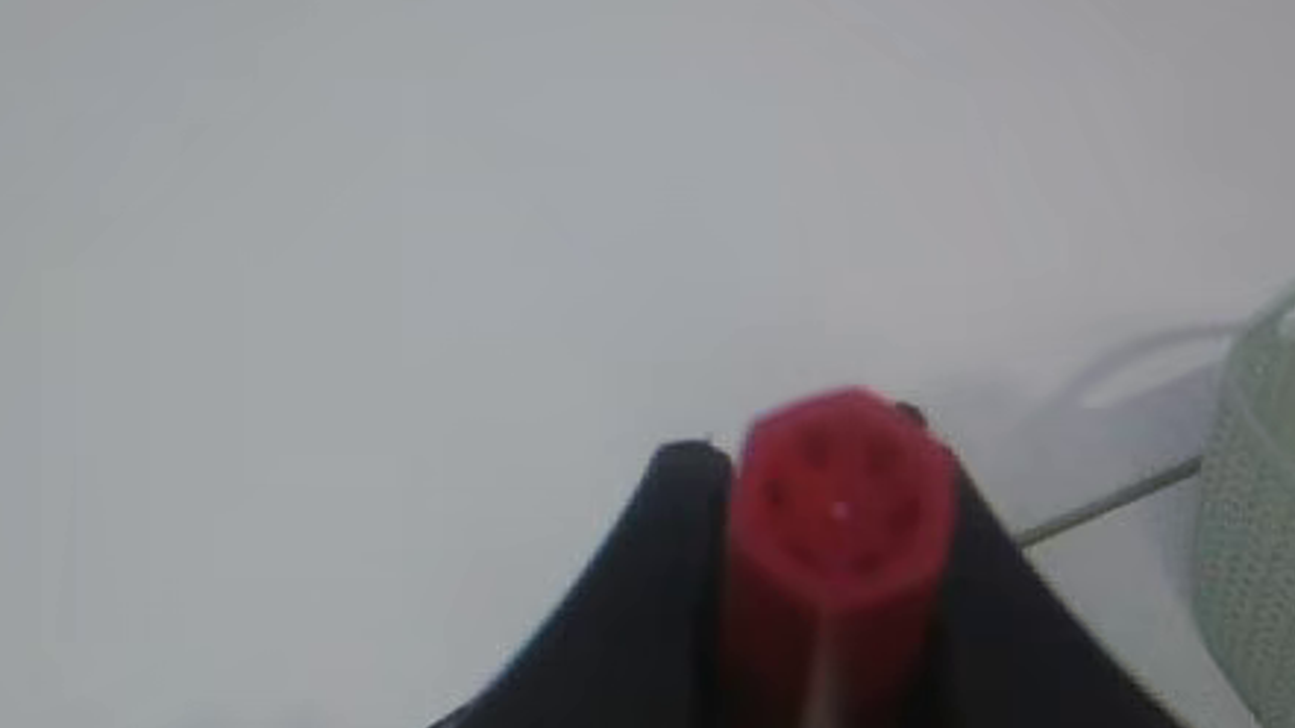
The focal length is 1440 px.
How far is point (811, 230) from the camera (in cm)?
52.9
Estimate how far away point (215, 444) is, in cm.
42.9
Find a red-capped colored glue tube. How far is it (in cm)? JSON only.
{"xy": [841, 515], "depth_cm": 7.8}
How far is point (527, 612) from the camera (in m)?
0.39
